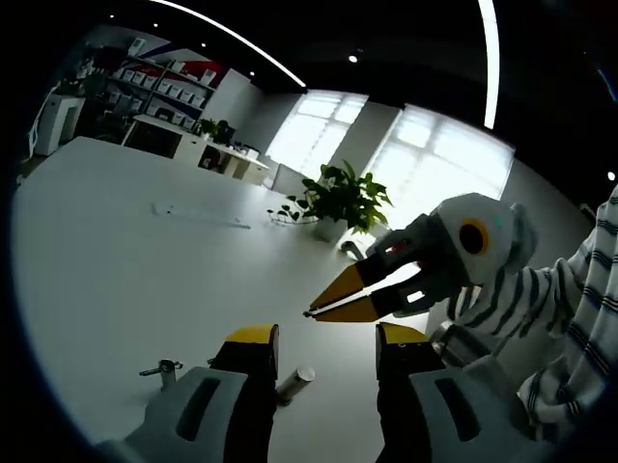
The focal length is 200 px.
- camera range to the bare pin near 294,383: 15.8 cm
- camera range to the spot at pixel 361,249: 116.1 cm
- camera range to the spot at pixel 408,290: 15.1 cm
